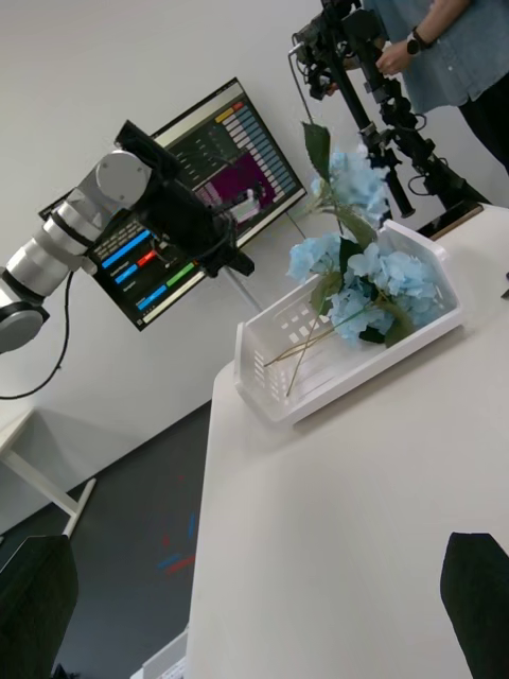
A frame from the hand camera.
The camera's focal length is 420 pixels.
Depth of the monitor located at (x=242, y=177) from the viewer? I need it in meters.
around 2.06 m
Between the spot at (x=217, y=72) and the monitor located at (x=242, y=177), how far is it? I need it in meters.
around 0.52 m
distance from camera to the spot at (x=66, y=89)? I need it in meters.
around 2.01 m
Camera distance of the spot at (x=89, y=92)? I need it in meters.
around 2.03 m
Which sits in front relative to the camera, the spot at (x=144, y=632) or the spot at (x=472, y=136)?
the spot at (x=144, y=632)
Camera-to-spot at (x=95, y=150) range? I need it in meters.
around 2.12 m
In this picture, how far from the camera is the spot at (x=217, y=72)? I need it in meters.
around 2.03 m
